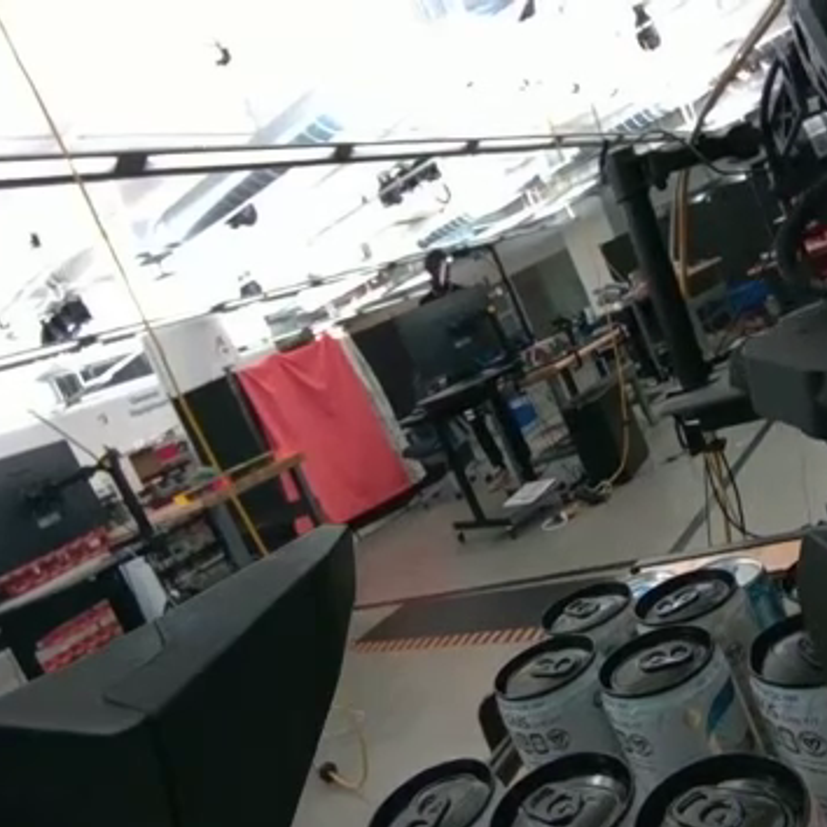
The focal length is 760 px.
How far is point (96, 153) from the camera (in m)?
2.747
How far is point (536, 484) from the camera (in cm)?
478.2
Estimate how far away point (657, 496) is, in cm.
420.4
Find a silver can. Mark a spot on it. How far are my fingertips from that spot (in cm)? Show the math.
Where the fingertips would meet: at (579, 559), depth ≈ 11.0 cm
Silver can: at (545, 685), depth ≈ 35.2 cm
Ahead = object depth − fingertip depth = 35.2 − 11.0 = 24.2 cm
Right of the fingertips ≈ 0.7 cm
Down from the fingertips ≈ 10.1 cm
Straight-line distance = √(ahead² + right² + down²) = √(24.2² + 0.7² + 10.1²) = 26.2 cm
